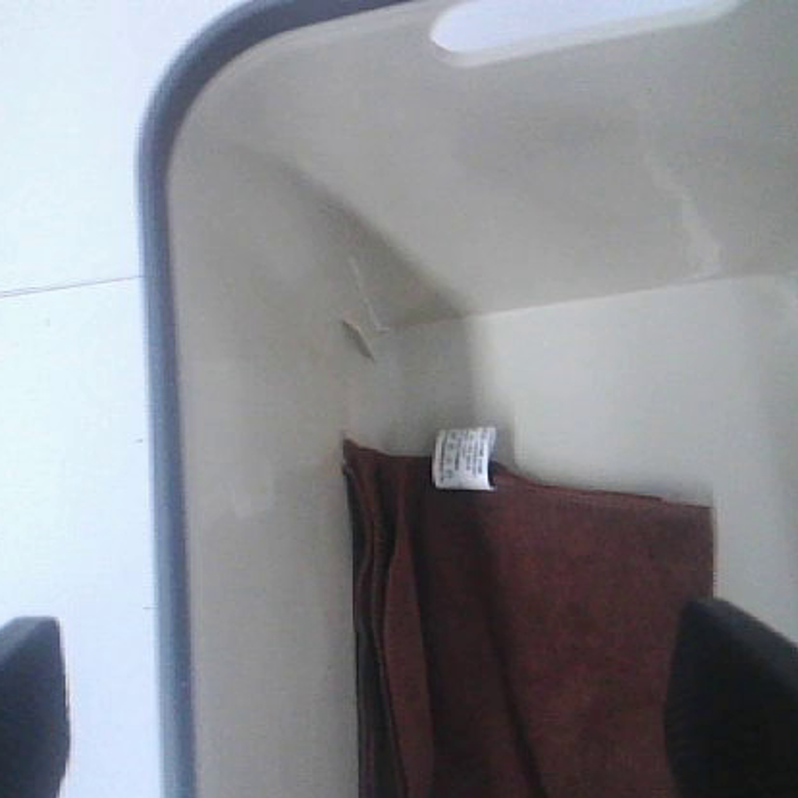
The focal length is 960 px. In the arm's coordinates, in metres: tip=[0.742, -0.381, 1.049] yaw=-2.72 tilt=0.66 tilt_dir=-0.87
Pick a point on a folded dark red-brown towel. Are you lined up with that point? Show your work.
Folded dark red-brown towel: at (532, 675)
Spot straight below the gripper: (484, 688)
Error right in the image ≈ 0.020 m
Error up in the image ≈ 0.004 m
Image right, in the arm's axes = (cos(yaw), sin(yaw)) = (cos(-2.72), sin(-2.72)) = (-0.912, -0.409)
Image up, in the arm's axes = (-sin(yaw), cos(yaw)) = (0.409, -0.912)
Move = error right · image right + error up · image up = 0.020 · (-0.912, -0.409) + 0.004 · (0.409, -0.912) = (-0.017, -0.012) m
Goal = tip + move = (0.742, -0.381) + (-0.017, -0.012) = (0.725, -0.393) m
Distance to move = √((-0.017)² + (-0.012)²) = 0.021 m
Lined up (within 0.02 m)? 0.021 ≥ 0.02, so no
